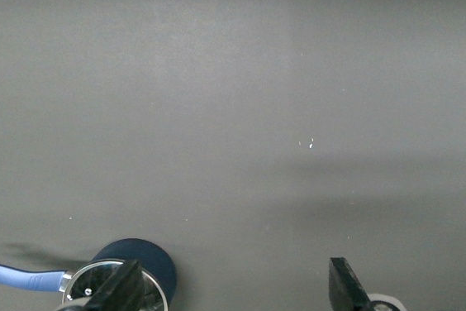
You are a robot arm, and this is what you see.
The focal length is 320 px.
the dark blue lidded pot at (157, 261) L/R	left
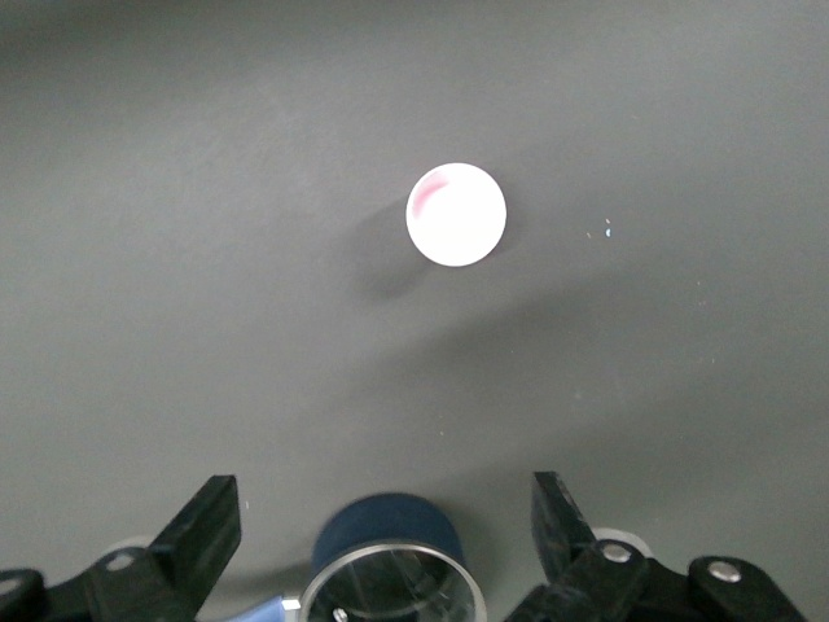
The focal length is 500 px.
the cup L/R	right
